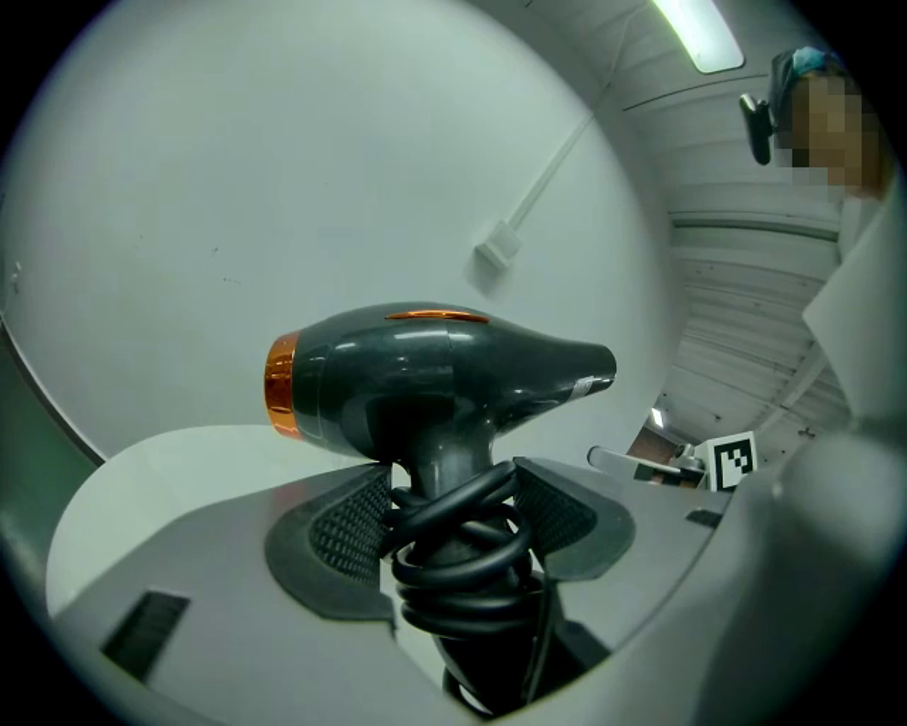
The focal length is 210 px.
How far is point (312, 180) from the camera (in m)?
0.300
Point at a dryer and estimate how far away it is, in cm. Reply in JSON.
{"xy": [424, 376], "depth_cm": 9.9}
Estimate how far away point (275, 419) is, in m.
0.097
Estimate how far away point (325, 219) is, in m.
0.338
